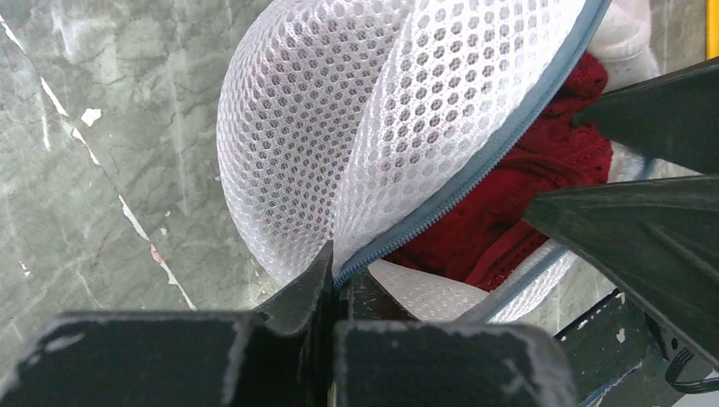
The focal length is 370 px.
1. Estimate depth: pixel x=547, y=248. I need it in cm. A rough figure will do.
14 cm
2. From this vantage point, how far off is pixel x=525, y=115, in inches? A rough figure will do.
4 in
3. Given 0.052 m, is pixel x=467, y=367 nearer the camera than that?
Yes
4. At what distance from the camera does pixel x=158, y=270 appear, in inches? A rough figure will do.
7 in
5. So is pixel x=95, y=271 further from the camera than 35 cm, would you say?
No
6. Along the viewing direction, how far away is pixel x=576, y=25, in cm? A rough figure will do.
9 cm
